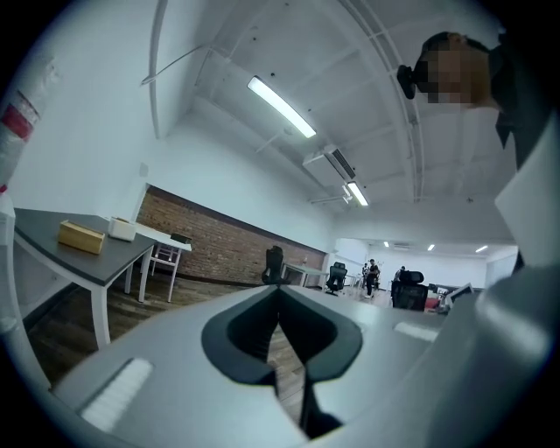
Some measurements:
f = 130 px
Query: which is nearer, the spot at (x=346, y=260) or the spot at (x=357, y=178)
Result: spot at (x=357, y=178)
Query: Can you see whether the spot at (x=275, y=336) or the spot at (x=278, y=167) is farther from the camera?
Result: spot at (x=278, y=167)
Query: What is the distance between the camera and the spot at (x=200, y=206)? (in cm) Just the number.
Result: 210
